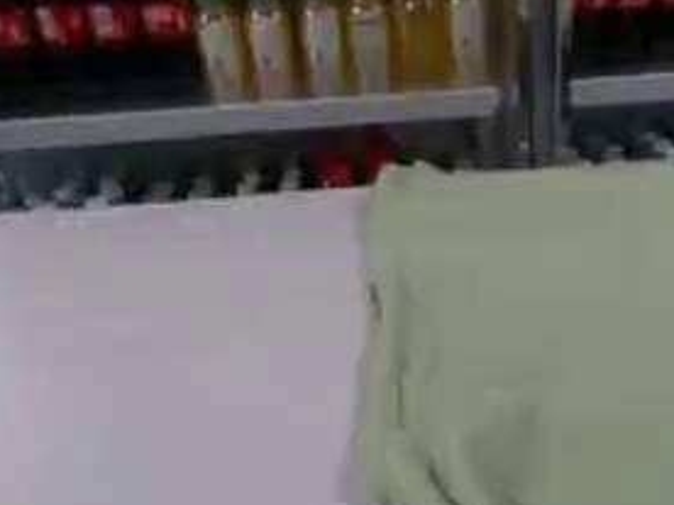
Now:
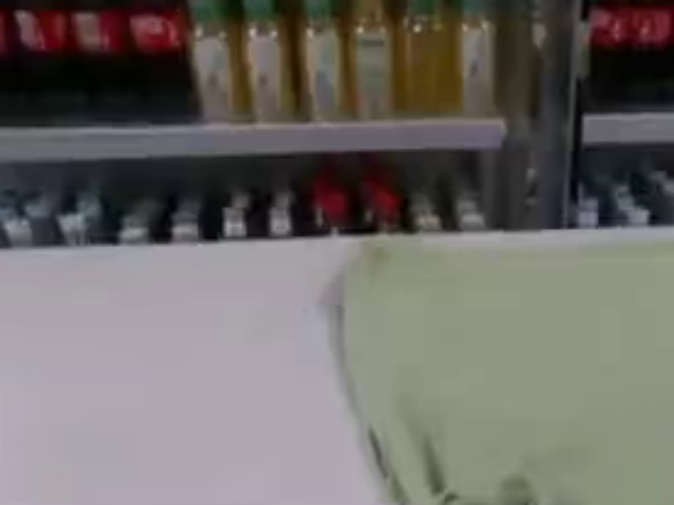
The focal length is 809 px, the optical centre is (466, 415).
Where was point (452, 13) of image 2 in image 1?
out of view
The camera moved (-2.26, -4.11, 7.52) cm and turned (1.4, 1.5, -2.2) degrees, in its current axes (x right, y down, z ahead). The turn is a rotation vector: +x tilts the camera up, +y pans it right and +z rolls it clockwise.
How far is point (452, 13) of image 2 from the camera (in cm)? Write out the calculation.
Same point in image 1: out of view, so can't triangulate
Depth by eye ≈ 112.7 cm
